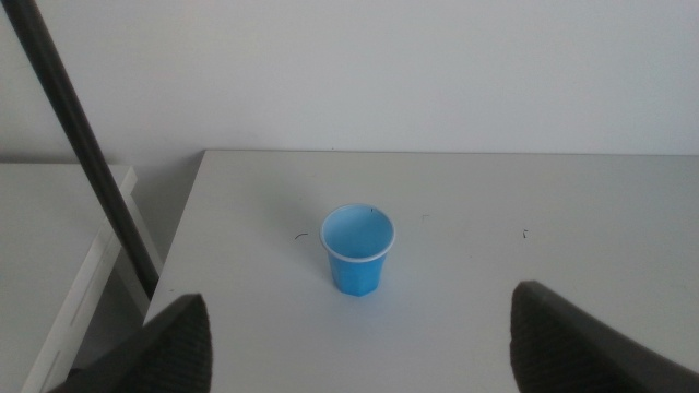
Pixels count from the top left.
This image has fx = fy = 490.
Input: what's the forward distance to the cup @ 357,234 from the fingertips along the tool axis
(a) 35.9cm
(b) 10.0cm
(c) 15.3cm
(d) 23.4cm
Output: (a)
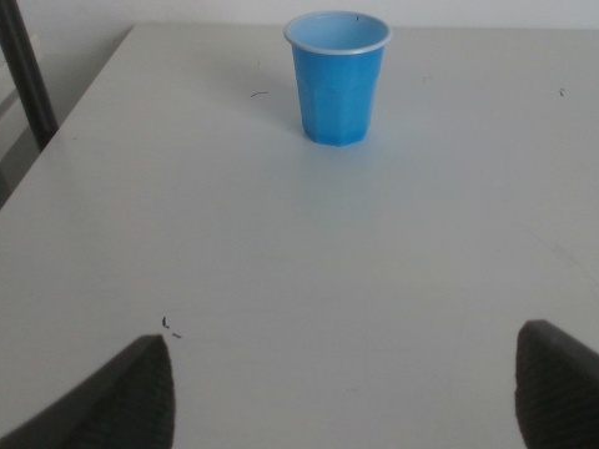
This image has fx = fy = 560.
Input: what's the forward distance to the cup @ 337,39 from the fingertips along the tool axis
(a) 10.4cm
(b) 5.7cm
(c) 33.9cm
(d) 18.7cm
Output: (c)
